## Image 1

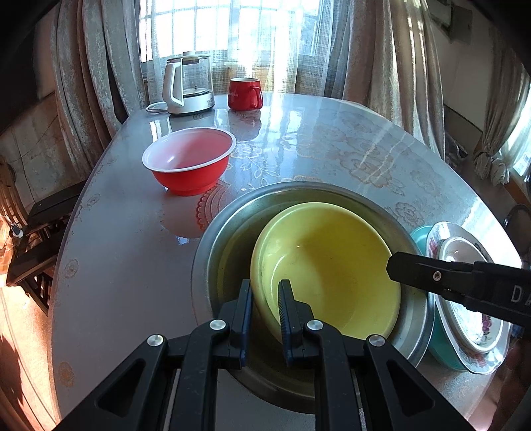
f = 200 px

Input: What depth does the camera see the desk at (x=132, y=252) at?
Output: Maybe 7.0 in.
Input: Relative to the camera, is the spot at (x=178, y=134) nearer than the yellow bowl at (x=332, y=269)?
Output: no
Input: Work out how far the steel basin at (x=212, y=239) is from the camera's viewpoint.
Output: The steel basin at (x=212, y=239) sits about 5.1 in away.
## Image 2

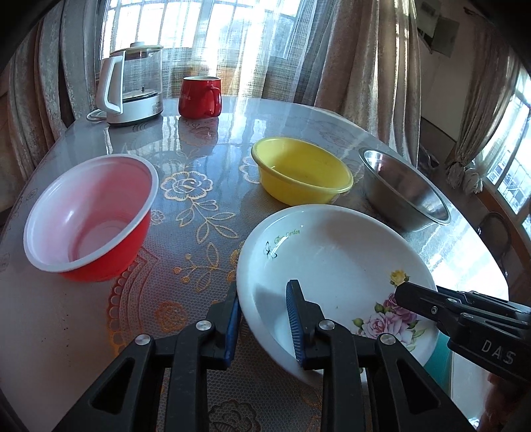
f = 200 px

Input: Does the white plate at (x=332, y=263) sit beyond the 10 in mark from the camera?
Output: no
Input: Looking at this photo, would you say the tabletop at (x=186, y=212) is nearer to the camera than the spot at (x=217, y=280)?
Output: no
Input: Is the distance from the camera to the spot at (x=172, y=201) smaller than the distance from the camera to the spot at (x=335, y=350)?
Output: no
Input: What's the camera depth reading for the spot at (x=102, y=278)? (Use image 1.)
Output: I'd estimate 6.1 in.
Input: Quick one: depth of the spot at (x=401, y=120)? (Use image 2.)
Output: That's 35.9 in.
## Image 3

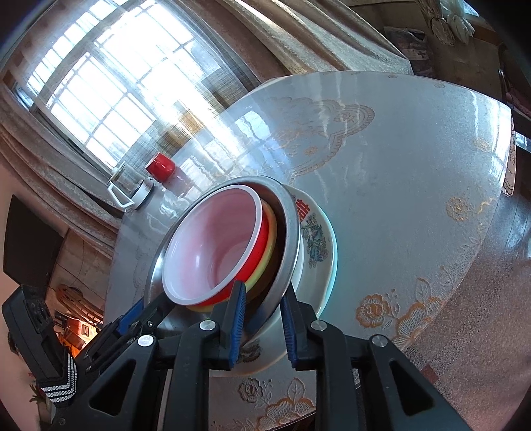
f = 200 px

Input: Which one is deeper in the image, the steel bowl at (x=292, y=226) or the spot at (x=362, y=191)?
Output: The spot at (x=362, y=191), I'd say.
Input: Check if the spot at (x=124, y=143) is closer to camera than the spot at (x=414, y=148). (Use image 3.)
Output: no
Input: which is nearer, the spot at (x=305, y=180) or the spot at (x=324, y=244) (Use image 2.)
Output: Going with the spot at (x=324, y=244).
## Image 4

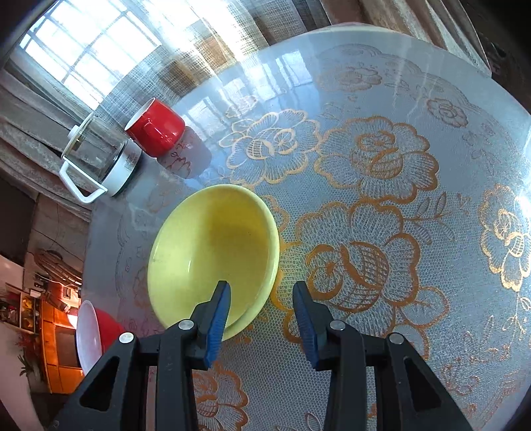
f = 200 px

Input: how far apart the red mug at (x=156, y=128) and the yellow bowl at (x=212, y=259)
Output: Straight line: 9.5 in.
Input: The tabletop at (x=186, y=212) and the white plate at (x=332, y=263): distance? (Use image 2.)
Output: roughly 5.3 in
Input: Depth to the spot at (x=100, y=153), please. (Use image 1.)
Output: Estimated at 29.5 in.
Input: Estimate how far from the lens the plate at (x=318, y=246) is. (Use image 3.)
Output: 5.7 in, roughly.
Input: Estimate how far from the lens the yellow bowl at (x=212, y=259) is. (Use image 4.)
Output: It's 6.8 in away.
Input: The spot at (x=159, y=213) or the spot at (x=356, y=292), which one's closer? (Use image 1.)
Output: The spot at (x=356, y=292).
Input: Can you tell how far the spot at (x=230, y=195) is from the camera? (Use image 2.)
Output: 8.2 in from the camera.
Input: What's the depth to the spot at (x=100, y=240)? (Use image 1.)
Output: 7.2 in from the camera.
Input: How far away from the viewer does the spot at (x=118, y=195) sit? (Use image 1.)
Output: Maybe 9.2 in.
